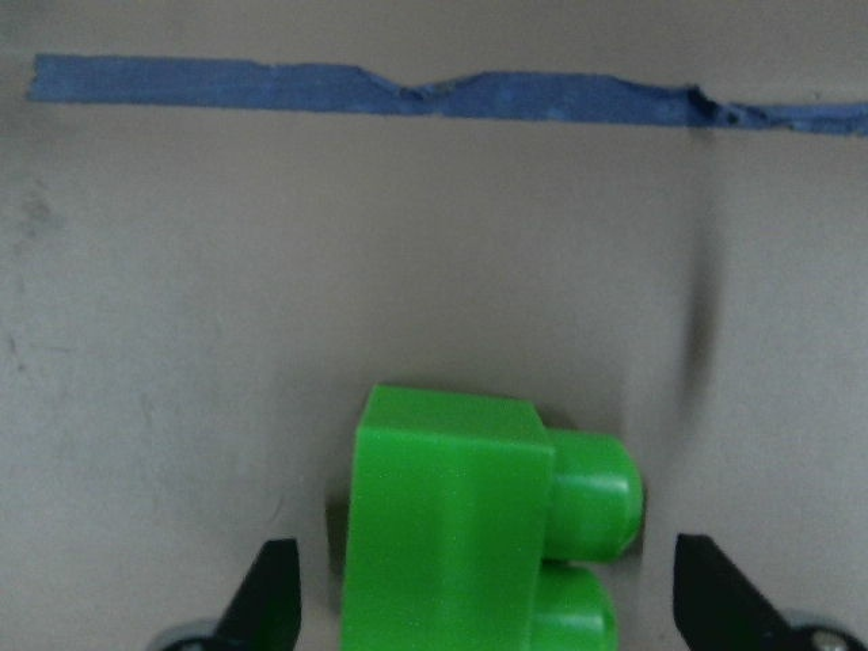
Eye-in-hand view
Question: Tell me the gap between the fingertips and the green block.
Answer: 0.050 metres

